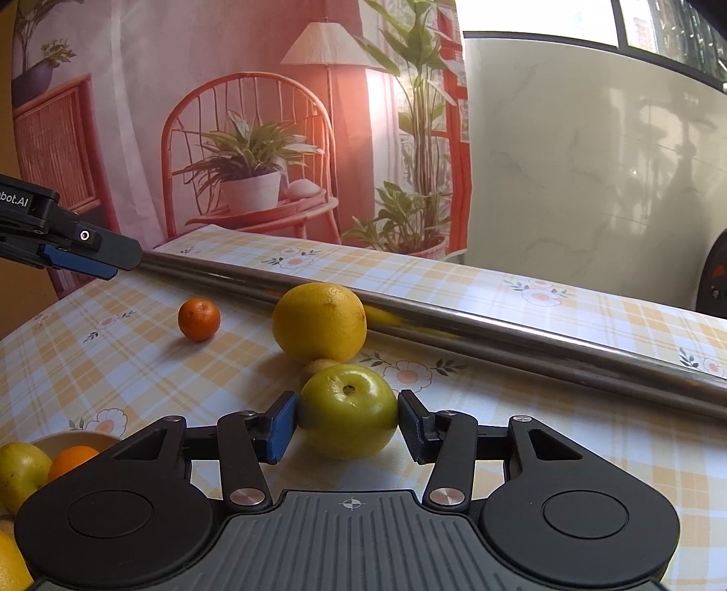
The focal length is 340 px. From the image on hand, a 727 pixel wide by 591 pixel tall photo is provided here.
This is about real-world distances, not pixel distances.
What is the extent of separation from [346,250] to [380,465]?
0.305m

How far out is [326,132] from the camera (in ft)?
2.405

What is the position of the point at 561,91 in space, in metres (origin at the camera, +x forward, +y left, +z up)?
(0.786, -0.724, 0.771)

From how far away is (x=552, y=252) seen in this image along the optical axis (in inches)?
42.93

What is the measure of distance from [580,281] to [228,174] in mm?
1235

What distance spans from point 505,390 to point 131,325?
338 millimetres

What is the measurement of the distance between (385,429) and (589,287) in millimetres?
1320

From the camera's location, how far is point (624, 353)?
0.154 metres

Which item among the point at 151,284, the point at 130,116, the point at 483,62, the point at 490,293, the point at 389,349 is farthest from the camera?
the point at 483,62

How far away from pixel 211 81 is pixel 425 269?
62.3 centimetres

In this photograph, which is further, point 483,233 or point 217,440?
point 483,233

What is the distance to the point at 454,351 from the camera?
215mm

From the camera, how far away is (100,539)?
0.119ft

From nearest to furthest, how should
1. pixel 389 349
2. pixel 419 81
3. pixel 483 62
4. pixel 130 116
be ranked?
pixel 389 349
pixel 130 116
pixel 419 81
pixel 483 62

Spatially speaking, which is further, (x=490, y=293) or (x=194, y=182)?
(x=194, y=182)

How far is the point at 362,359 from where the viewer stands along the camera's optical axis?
0.753 feet

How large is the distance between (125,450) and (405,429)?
3.59 inches

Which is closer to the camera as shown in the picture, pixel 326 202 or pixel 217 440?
pixel 217 440

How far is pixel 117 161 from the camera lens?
20.83 inches

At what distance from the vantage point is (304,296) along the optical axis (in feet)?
0.677

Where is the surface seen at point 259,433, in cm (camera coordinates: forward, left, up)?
(9.6, 2.7, -3.5)

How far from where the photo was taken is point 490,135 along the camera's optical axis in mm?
1006

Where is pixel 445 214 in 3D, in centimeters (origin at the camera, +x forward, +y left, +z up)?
(101.7, -30.8, 33.0)
